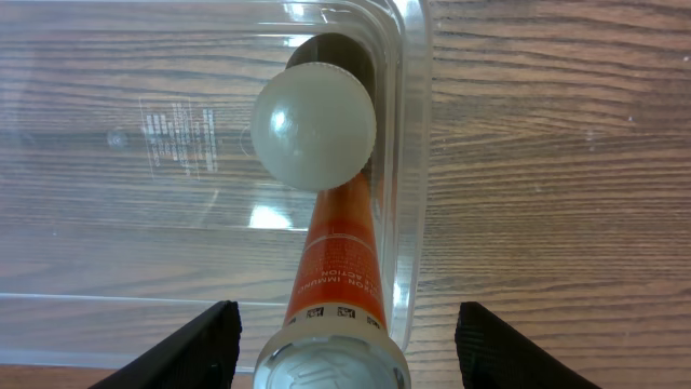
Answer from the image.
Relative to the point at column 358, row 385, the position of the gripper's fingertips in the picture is higher.
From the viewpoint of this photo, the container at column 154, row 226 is 22.4 cm away.
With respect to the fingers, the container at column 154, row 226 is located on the left.
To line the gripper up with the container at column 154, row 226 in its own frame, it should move 12.1 cm to the left and 4.1 cm down.
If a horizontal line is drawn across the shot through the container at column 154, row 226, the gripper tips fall below it.
